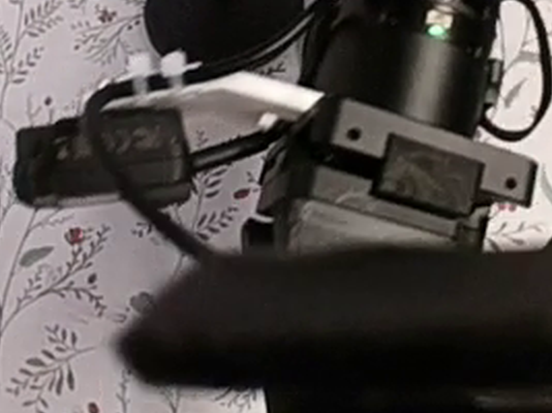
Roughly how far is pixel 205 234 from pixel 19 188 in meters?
0.21

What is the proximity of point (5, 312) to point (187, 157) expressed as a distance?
240mm

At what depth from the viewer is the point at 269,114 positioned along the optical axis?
0.660ft

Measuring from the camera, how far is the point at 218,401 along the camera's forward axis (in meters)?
0.36

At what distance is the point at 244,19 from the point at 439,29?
279mm

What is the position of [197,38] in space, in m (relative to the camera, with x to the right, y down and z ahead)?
(-0.053, -0.111, 0.460)

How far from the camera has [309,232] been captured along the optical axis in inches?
6.78

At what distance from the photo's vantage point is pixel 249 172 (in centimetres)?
42.0

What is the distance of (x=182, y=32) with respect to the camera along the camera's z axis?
462mm

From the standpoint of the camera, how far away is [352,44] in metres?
0.21

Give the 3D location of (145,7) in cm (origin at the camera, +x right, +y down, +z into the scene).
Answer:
(-9.3, -13.8, 47.6)

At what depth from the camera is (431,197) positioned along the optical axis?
6.95 inches

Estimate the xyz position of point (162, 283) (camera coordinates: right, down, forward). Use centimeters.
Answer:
(-6.3, 4.3, 38.8)

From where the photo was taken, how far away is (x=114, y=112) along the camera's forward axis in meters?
0.20

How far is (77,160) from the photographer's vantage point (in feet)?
0.64

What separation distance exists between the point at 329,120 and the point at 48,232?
0.28 m

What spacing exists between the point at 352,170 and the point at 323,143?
0.01 m
